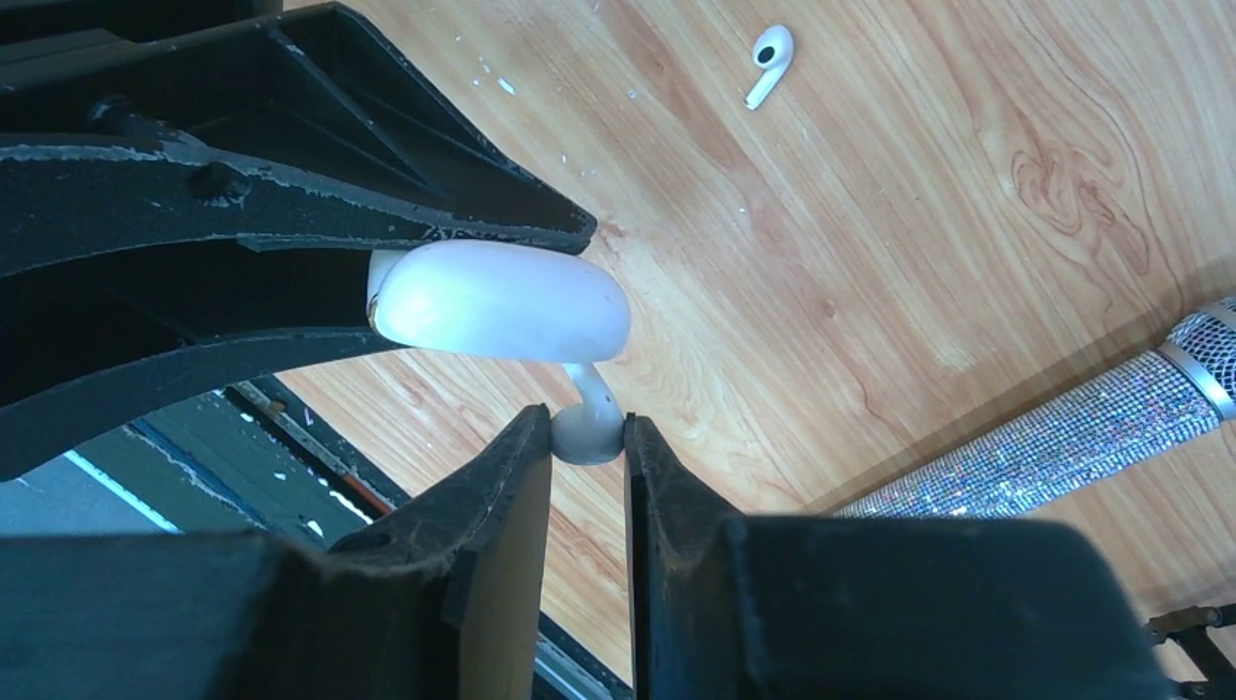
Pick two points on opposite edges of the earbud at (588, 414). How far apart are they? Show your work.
True size ≈ 1.5 cm
Endpoints: (557, 414), (623, 414)
Size in the image = 623 − 557 = 66 px
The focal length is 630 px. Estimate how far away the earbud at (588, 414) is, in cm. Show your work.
Depth = focal length × true size / size in the image = 630 × 1.5 / 66 = 14.3 cm
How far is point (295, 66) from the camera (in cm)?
12.9
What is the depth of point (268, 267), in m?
0.145
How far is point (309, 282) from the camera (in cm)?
14.6
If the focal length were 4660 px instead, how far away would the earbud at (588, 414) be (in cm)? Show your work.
Depth = focal length × true size / size in the image = 4660 × 1.5 / 66 = 105.9 cm
